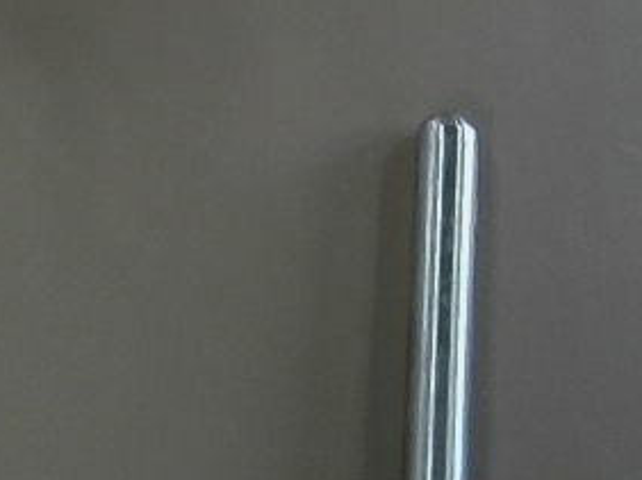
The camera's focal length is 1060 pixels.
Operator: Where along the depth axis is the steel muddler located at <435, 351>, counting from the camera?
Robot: It's roughly 409 millimeters from the lens.
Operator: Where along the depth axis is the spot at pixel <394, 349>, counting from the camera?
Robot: It's roughly 422 millimeters from the lens.
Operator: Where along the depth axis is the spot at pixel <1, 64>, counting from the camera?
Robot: It's roughly 411 millimeters from the lens.
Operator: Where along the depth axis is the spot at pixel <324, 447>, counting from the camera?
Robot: It's roughly 415 millimeters from the lens.
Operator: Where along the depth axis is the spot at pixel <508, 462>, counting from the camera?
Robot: It's roughly 424 millimeters from the lens.
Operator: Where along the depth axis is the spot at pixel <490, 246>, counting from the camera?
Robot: It's roughly 431 millimeters from the lens.
